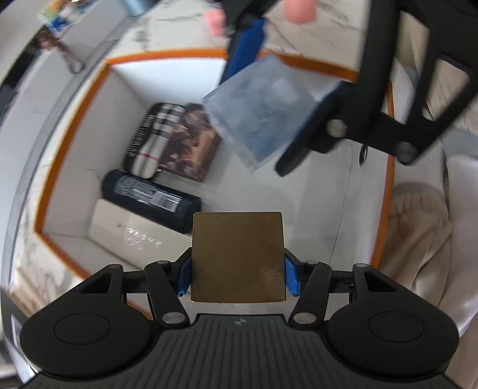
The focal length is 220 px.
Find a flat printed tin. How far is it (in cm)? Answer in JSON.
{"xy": [176, 141], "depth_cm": 24.0}
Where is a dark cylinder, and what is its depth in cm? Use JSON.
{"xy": [152, 197], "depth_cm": 22.5}
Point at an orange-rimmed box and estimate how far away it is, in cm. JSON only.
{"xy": [64, 147], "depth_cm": 17.5}
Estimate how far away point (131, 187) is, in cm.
23.5
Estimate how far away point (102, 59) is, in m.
1.036
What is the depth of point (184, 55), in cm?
15.4
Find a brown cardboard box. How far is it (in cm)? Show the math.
Pixel: (237, 257)
Edges: (191, 258), (284, 257)
Apparent size = √((284 − 191)² + (258 − 257)²) = 93 px
Physical size ≈ 5.4 cm
Distance = focal length × physical size / apparent size = 220 × 5.4 / 93 = 12.8 cm
